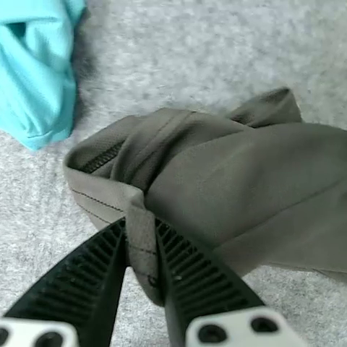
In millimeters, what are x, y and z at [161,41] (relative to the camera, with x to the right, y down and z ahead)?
(-7, -79, 195)

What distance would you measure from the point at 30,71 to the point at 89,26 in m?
0.051

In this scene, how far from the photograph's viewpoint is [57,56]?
16.8cm

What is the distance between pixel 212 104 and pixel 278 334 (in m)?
0.156

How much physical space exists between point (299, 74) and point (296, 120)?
28 millimetres

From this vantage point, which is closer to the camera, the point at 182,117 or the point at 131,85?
the point at 182,117

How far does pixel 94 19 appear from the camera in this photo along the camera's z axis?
18.9cm

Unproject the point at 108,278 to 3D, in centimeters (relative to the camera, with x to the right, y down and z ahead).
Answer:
(-1.9, 3.1, 9.6)

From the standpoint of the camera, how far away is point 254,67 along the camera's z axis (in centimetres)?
20.3

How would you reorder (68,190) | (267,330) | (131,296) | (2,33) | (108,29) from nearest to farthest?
(267,330)
(2,33)
(108,29)
(68,190)
(131,296)

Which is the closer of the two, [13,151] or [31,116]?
[31,116]

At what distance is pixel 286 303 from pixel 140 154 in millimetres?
172

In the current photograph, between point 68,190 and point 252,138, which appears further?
point 68,190

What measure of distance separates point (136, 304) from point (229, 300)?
7.17 inches

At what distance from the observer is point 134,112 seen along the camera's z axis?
20.6 centimetres

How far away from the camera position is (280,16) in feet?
0.641

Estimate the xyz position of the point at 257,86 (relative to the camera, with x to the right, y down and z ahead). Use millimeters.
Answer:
(51, -54, 206)

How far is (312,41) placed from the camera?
200 mm

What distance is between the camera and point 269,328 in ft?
0.254

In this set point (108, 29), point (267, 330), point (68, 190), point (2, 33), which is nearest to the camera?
point (267, 330)

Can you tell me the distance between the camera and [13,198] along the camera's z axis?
220 millimetres

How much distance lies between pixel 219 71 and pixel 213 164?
6.8 cm

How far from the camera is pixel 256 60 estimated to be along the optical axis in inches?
7.95
